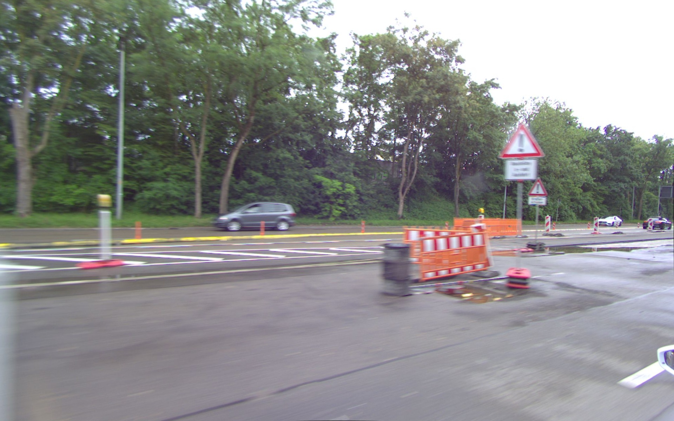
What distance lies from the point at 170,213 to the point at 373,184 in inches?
727

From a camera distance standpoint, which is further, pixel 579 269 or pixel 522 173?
pixel 579 269

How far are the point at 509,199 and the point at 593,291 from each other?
36992 millimetres

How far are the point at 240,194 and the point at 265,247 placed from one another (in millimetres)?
14248

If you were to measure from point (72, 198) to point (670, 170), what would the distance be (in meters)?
109

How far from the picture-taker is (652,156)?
65349 mm

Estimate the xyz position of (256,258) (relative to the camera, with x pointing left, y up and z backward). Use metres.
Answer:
(2.27, -1.20, -9.45)

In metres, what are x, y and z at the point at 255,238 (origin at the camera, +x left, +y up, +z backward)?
(3.51, -1.02, -14.40)

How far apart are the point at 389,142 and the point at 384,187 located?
8596 millimetres

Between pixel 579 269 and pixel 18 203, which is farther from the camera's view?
pixel 18 203

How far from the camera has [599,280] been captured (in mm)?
7970

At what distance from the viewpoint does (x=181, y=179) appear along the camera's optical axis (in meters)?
22.6

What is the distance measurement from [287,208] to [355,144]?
14336mm

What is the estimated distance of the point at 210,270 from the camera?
7753mm

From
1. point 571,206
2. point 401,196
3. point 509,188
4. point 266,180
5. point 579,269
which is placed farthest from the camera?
point 571,206

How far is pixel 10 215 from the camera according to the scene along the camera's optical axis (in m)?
17.3

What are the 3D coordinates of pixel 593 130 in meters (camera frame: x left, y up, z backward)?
(-42.57, 13.34, -58.05)

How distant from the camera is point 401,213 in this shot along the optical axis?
1287 inches

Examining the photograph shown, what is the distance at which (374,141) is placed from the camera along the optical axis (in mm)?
39004

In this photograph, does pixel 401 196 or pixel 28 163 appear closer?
pixel 28 163

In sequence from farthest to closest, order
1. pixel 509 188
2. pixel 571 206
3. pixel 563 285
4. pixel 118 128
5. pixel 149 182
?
pixel 571 206 → pixel 509 188 → pixel 149 182 → pixel 118 128 → pixel 563 285

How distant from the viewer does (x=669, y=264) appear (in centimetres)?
1070

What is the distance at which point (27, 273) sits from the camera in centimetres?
692
